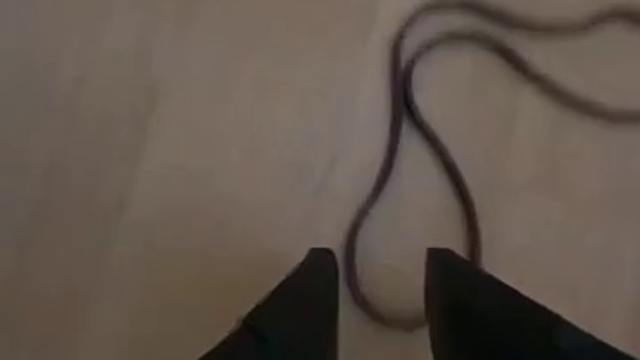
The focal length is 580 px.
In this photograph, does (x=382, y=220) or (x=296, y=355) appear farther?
(x=382, y=220)

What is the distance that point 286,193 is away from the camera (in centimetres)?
13.5

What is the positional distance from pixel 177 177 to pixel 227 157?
0.01m

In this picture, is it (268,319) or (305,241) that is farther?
(305,241)

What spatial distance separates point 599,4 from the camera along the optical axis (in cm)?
16.2

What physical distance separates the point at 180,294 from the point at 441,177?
0.07 m

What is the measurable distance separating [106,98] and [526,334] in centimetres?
10.1

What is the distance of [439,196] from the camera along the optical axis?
0.470ft

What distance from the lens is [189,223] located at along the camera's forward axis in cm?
13.0

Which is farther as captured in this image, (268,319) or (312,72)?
(312,72)

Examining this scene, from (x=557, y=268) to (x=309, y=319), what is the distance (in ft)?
0.31

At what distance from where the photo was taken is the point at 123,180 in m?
0.13

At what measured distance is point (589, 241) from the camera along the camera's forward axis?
0.15 meters

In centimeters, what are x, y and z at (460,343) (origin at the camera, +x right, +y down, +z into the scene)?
(2.2, 2.5, 8.8)

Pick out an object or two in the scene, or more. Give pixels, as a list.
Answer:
- dark rubber band [448,163]

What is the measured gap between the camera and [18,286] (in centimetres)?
12.1

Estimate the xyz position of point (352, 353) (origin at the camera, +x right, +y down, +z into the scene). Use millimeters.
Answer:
(7, 40, 133)

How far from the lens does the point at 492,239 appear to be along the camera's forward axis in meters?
0.14
